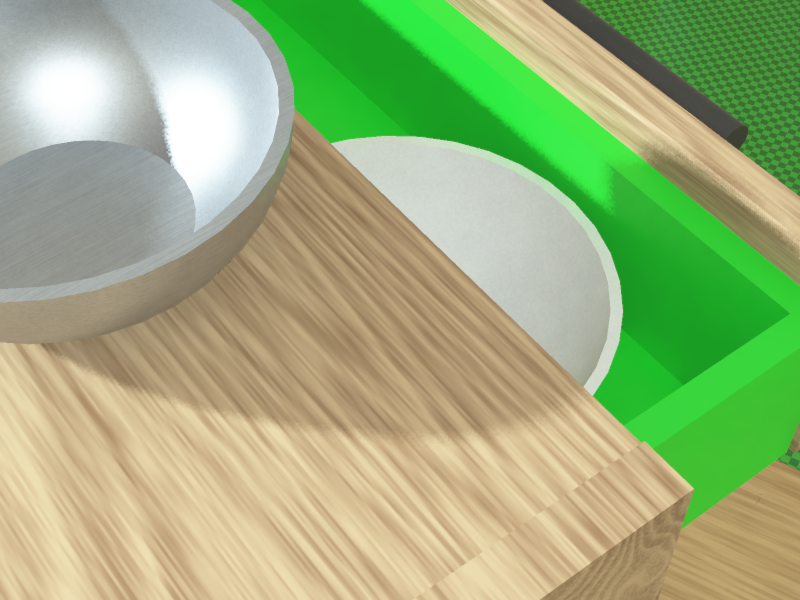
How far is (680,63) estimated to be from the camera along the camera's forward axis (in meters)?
1.973

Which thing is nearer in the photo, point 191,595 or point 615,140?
point 191,595

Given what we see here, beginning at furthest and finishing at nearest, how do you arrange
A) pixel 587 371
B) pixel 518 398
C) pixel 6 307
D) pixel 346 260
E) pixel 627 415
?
pixel 627 415, pixel 587 371, pixel 346 260, pixel 518 398, pixel 6 307

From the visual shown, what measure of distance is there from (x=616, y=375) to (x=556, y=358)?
0.023 meters

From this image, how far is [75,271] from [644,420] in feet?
0.402

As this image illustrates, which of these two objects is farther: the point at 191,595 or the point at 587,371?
the point at 587,371

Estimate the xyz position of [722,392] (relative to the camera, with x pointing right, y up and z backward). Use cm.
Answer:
(7.0, -2.0, -28.8)

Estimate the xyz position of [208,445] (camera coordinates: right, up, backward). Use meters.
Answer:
(-0.035, -0.027, -0.247)

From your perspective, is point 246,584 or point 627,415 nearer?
point 246,584

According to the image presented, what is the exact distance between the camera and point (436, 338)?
26.3 cm

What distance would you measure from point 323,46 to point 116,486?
22.8cm

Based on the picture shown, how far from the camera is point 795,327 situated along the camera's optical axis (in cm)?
30.0

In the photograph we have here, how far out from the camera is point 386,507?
0.239 metres

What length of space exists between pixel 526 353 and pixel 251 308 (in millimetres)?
56

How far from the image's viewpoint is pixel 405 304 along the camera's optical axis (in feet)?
0.883

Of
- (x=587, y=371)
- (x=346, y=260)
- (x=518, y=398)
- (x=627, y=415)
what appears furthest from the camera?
(x=627, y=415)

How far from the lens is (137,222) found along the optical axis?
0.278 metres

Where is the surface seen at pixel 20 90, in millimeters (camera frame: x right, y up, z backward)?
(-83, 46, -291)

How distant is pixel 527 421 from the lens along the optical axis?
0.251 m

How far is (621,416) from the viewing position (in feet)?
1.136

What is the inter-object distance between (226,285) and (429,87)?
0.456ft

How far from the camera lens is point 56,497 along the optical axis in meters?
0.239

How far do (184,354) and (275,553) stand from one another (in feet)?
0.159
